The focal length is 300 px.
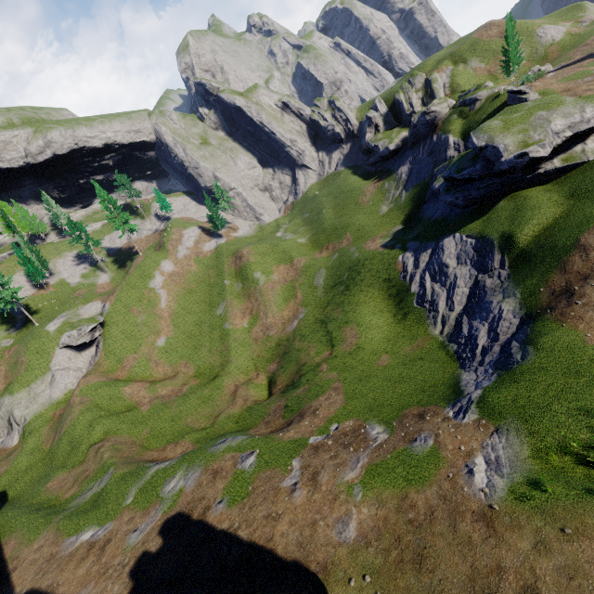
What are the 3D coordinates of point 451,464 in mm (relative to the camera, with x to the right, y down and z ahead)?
(8894, 9642, 17094)

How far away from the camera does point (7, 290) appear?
5162 centimetres

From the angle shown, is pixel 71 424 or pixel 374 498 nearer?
pixel 374 498

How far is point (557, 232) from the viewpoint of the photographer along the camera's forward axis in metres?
25.5

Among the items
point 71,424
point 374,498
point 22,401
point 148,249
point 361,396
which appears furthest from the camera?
point 148,249

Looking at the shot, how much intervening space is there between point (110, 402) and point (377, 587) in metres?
40.3

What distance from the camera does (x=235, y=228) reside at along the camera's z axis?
71938 millimetres

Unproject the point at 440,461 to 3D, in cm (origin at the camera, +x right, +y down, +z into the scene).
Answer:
(848, 974, 1756)

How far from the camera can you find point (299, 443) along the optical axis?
80.9 feet

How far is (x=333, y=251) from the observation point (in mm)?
54406

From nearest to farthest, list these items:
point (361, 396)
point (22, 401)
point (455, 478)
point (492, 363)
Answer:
point (455, 478) → point (492, 363) → point (361, 396) → point (22, 401)

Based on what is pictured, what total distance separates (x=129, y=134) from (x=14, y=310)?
48414 mm

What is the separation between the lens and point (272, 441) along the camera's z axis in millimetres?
25781

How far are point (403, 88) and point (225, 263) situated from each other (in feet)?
164

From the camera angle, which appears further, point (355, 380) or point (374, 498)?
point (355, 380)

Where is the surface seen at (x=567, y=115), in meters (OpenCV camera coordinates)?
(25.26, -16.94, 27.73)

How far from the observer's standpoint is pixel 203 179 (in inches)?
2899

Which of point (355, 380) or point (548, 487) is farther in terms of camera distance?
point (355, 380)

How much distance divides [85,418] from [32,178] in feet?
207

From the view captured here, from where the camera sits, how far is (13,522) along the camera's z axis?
90.2ft

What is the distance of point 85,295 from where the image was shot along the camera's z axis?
60.8m

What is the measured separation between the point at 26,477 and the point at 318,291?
44.3 meters

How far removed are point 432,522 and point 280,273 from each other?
146 feet
